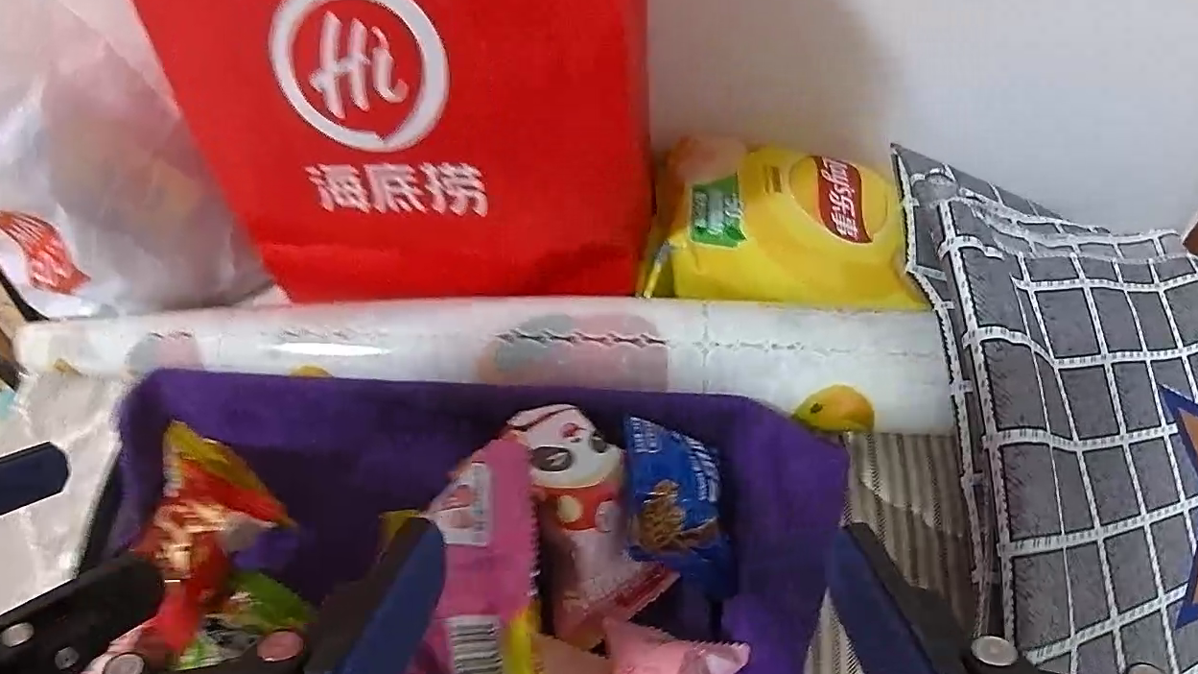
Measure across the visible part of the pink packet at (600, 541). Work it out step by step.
True span ≈ 8.2 cm
Opposite edges: (566, 405), (619, 617)
Span in the image = √((619 − 566)² + (617 − 405)²) = 219 px
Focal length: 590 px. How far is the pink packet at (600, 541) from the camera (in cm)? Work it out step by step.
Depth = focal length × true span ÷ span in the image = 590 × 8.2 ÷ 219 = 22.1 cm
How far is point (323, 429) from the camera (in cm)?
25.5
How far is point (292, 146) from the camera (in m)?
0.23
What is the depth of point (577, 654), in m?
0.20
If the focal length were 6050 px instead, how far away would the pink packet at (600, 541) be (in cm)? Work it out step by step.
Depth = focal length × true span ÷ span in the image = 6050 × 8.2 ÷ 219 = 226.5 cm
